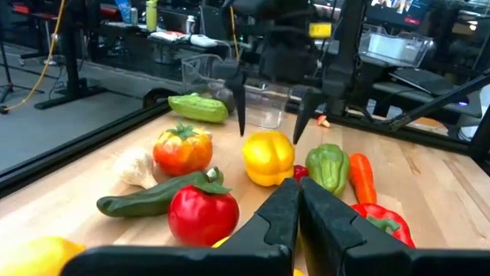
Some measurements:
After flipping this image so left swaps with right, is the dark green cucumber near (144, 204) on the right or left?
right
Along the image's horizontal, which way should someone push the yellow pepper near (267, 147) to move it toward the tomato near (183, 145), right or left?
left
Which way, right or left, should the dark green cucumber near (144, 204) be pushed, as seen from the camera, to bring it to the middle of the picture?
right
